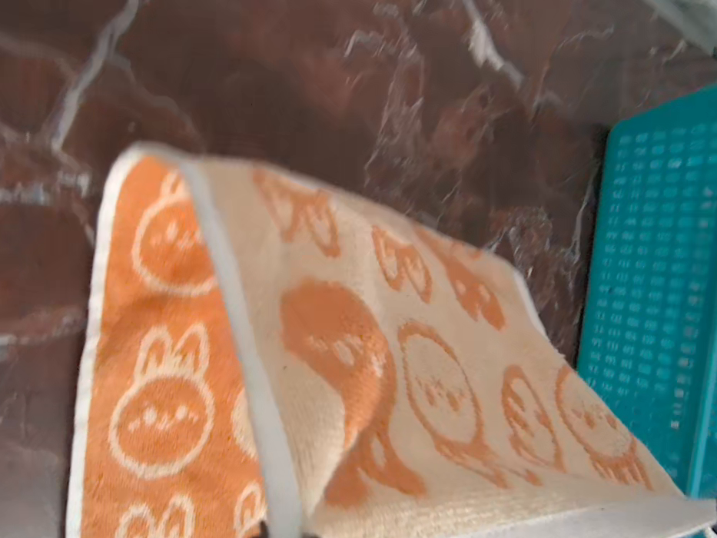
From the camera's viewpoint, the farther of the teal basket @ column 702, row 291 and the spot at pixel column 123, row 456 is the teal basket @ column 702, row 291.
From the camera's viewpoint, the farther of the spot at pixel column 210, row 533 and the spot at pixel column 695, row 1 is the spot at pixel column 695, row 1.
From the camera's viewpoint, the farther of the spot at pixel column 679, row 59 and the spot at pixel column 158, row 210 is the spot at pixel column 679, row 59.
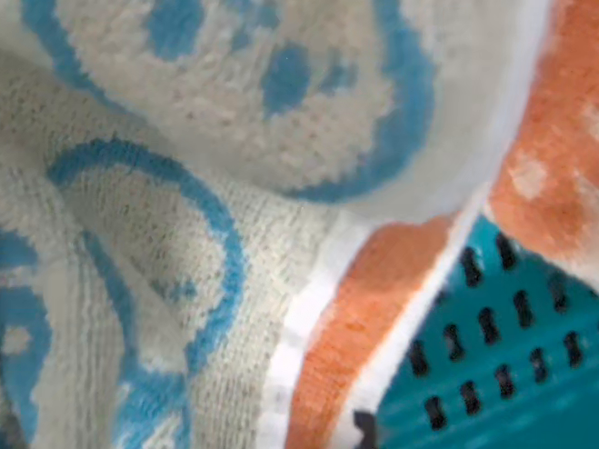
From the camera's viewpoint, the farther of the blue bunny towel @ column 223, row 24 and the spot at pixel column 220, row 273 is the spot at pixel column 220, row 273.
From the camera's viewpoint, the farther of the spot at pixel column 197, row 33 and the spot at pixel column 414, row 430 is the spot at pixel column 414, row 430.
